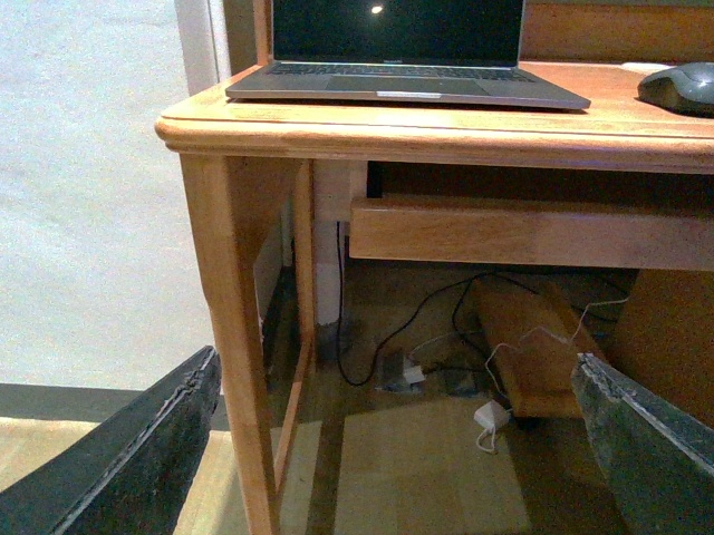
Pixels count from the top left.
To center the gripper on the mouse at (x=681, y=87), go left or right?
right
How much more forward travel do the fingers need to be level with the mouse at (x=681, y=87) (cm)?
32.1
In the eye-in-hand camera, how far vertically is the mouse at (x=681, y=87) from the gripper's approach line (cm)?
2.0 up
